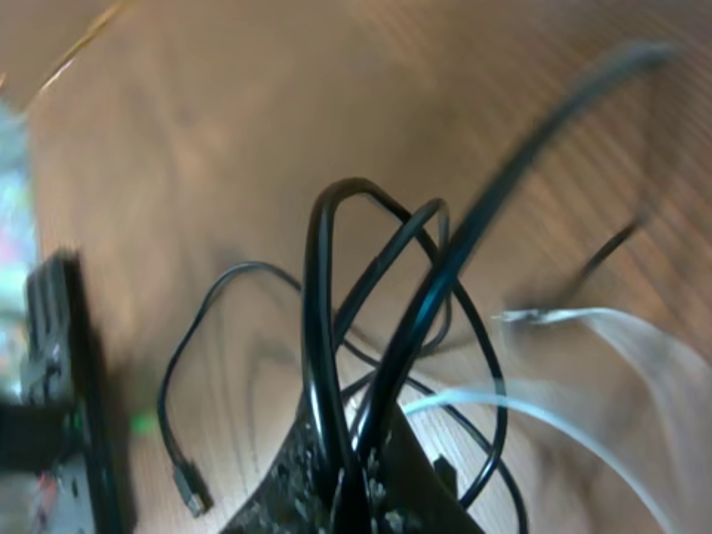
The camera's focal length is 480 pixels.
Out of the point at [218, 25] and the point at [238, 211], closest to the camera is the point at [238, 211].
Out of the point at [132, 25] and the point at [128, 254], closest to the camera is the point at [128, 254].
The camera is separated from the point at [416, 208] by 34.6 centimeters.
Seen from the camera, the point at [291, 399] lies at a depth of 34.3 centimeters.
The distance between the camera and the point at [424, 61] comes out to 38.9 centimeters.
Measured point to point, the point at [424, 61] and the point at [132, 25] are 47.2 centimeters apart.
